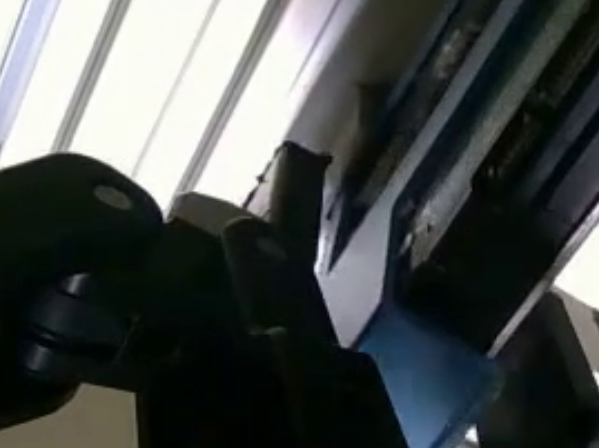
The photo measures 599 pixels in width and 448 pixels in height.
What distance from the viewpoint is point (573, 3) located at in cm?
11.5

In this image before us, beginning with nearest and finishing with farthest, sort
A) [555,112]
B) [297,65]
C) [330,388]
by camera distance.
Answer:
[330,388] < [555,112] < [297,65]

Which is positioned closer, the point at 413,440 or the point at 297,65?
the point at 413,440

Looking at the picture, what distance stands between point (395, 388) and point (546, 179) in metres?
0.037

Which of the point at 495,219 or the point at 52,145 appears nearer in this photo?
the point at 495,219

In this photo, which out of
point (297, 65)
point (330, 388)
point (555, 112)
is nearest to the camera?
point (330, 388)

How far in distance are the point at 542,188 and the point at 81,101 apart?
0.635ft

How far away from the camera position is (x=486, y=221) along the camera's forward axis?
0.393ft

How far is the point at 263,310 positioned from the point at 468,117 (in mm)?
52

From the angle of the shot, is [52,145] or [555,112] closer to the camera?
[555,112]

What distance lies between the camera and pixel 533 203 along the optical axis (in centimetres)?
11.8

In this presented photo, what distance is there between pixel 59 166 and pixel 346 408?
1.88 inches

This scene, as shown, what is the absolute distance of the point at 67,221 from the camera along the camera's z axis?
0.333 feet

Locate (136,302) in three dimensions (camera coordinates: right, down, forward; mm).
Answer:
(-18, 9, 101)

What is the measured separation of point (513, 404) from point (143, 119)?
0.586 feet

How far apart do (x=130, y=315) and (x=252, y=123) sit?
0.182m

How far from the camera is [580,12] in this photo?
11.3 cm

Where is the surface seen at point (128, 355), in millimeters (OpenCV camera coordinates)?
(-19, 15, 102)

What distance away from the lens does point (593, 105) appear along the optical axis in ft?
0.367

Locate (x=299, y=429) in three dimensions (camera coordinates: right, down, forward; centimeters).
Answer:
(0.0, 2.0, 8.3)

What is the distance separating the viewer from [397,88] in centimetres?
24.9

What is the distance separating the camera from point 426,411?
0.415ft

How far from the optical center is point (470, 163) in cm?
12.3
